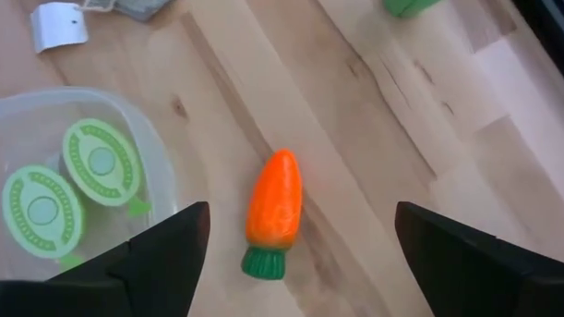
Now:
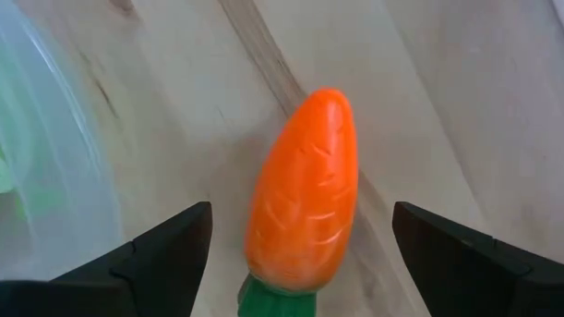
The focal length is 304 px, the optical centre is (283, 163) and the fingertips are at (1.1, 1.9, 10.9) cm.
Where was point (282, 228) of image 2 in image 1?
[263, 215]
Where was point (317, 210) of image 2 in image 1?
[279, 204]
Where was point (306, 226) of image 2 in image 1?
[274, 213]
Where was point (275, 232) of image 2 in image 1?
[260, 217]
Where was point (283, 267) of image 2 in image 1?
[264, 233]
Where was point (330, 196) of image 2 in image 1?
[286, 198]
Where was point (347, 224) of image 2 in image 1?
[296, 213]
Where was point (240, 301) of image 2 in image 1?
[243, 264]
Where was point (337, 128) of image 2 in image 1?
[288, 167]
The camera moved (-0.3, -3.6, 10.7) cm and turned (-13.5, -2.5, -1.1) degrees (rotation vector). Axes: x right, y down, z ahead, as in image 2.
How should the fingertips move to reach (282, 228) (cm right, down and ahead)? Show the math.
Match in image 1: (263, 215)
Lens distortion: small
With the camera's turn undone = (263, 215) rotated by (13.5, 2.5, 1.1) degrees = (276, 143)
Shift in y = 143 − 228 = -85 px
Pixels from centre = 143 − 163 = -20 px
Depth = (focal length × move down − pixels from centre × move ahead) / shift = (304 × (-3.6) − (-20) × 10.7) / (-85) = (-1094.4 − (-214)) / (-85) = -880.4 / (-85) = 10.4 cm
Right of the camera = (x − centre x) × depth / focal length = (282 − 283) × 10.4 / 304 = 0.0 cm
Down from the camera = (y − centre y) × depth / focal length = (228 − 163) × 10.4 / 304 = 2.2 cm
Offset = (right, down, depth) − fingertips = (0.0, 2.2, 10.4) − (1.1, 1.9, 10.9) = (-1.1, 0.3, -0.5) cm
If I closed now, would that point be between the fingertips? yes
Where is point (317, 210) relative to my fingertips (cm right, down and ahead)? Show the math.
Match in image 1: (279, 204)
Lens distortion: small
With the camera's turn undone = (279, 204) rotated by (13.5, 2.5, 1.1) degrees = (292, 132)
Shift in y = 132 − 210 = -78 px
Pixels from centre = 132 − 163 = -31 px
Depth = (focal length × move down − pixels from centre × move ahead) / shift = (304 × (-3.6) − (-31) × 10.7) / (-78) = (-1094.4 − (-331.7)) / (-78) = -762.7 / (-78) = 9.8 cm
Right of the camera = (x − centre x) × depth / focal length = (317 − 283) × 9.8 / 304 = 1.1 cm
Down from the camera = (y − centre y) × depth / focal length = (210 − 163) × 9.8 / 304 = 1.5 cm
Offset = (right, down, depth) − fingertips = (1.1, 1.5, 9.8) − (1.1, 1.9, 10.9) = (0.0, -0.4, -1.1) cm
If I closed now, would that point be between the fingertips? yes
